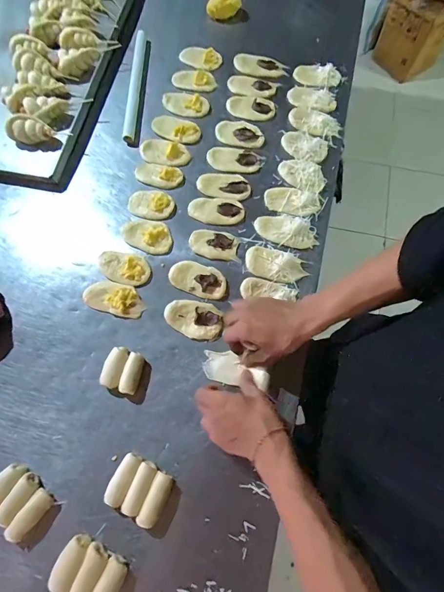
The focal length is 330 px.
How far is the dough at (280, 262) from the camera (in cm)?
56.3
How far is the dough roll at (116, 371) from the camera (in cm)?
51.6
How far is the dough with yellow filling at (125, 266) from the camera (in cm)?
57.2
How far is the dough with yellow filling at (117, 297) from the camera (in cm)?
55.7
